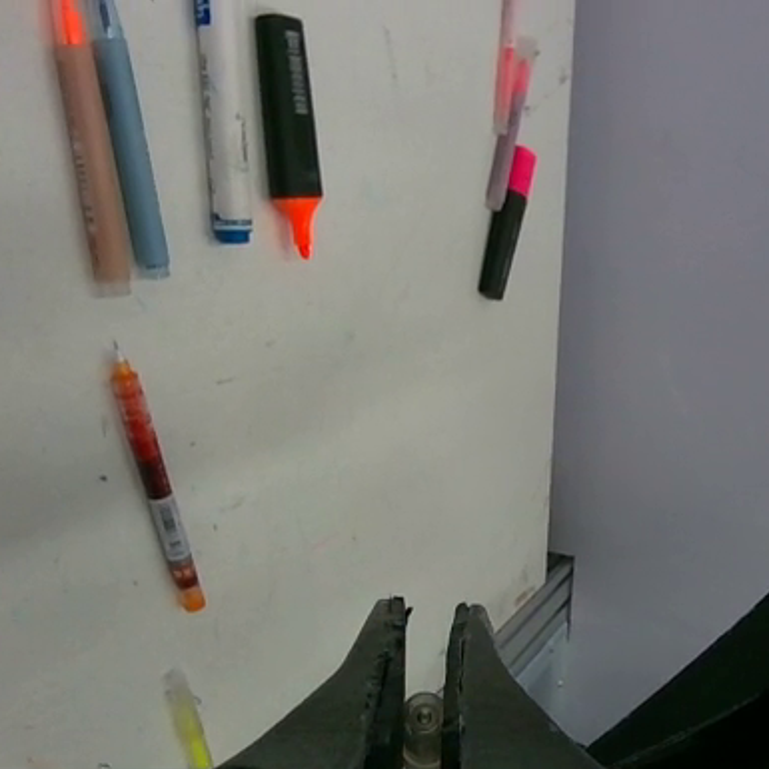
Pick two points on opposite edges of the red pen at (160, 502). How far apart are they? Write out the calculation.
True size ≈ 11.8 cm
Edges: (114, 346), (193, 610)
Size in the image = √((193 − 114)² + (610 − 346)²) = 276 px
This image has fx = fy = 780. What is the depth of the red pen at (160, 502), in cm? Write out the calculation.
Depth = focal length × true size ÷ size in the image = 780 × 11.8 ÷ 276 = 33.3 cm
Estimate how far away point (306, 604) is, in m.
0.43
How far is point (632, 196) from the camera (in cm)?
67.5
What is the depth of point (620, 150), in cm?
66.7
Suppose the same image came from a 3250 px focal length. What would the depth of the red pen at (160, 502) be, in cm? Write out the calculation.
Depth = focal length × true size ÷ size in the image = 3250 × 11.8 ÷ 276 = 138.9 cm
